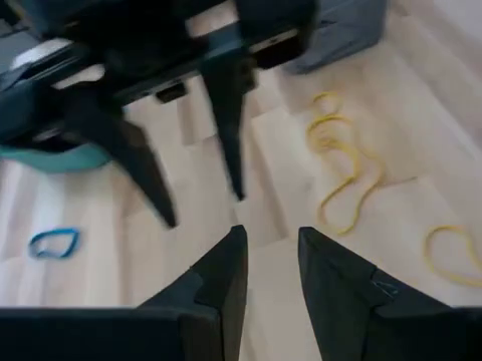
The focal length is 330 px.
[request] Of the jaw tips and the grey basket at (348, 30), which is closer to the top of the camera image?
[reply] the grey basket at (348, 30)
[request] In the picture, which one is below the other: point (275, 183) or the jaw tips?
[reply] the jaw tips
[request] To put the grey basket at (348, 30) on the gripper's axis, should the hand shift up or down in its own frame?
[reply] up
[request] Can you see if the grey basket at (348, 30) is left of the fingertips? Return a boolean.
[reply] false
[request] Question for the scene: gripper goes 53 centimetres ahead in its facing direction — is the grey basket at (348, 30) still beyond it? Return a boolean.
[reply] false
